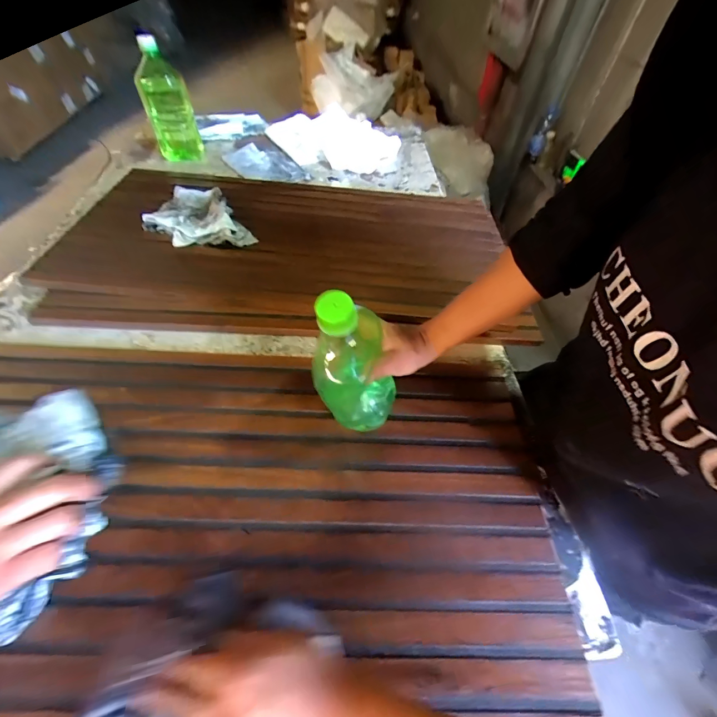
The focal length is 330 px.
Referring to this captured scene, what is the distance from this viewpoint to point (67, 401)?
368 mm

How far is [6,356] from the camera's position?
0.444m

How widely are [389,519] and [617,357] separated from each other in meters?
0.254

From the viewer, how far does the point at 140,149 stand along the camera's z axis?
841mm

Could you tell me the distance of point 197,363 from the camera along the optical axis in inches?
17.82

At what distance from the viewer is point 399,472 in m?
0.379

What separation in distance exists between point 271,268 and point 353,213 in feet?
0.763

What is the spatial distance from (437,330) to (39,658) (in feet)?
1.545

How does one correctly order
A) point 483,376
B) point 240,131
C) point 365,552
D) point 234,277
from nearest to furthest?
point 365,552 < point 483,376 < point 234,277 < point 240,131

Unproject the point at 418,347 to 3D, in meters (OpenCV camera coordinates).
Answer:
(0.070, -0.013, 0.388)

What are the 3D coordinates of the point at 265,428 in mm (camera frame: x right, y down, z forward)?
(-111, 85, 400)

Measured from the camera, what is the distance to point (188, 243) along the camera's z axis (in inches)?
22.81

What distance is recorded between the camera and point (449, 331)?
39.4 cm

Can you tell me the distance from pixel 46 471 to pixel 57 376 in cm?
18.8

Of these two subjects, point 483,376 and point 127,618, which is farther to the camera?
point 483,376

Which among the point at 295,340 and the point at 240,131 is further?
the point at 240,131

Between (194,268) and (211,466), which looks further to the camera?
(194,268)

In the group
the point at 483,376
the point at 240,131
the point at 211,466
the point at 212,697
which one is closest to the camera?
the point at 212,697

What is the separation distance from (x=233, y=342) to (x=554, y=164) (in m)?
2.386

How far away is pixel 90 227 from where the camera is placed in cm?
60.2

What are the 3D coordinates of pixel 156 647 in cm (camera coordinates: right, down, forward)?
(-16.1, 23.1, 26.6)

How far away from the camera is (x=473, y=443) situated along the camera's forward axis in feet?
1.326

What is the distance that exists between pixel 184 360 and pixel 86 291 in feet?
0.703
